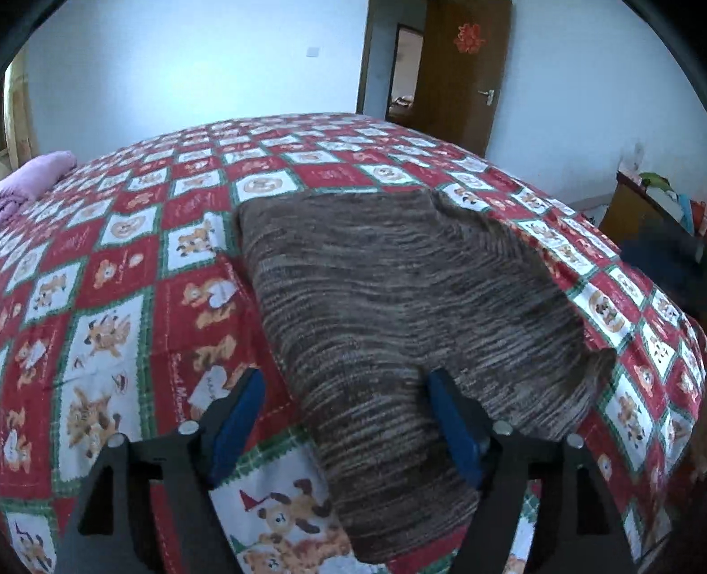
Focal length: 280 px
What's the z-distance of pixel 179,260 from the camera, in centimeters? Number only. 21.4
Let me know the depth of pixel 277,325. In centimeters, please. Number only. 12.1
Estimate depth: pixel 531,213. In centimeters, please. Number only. 40.4
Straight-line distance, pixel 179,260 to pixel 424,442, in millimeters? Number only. 240
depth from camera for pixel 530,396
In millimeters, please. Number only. 122
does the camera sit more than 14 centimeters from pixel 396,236 yes
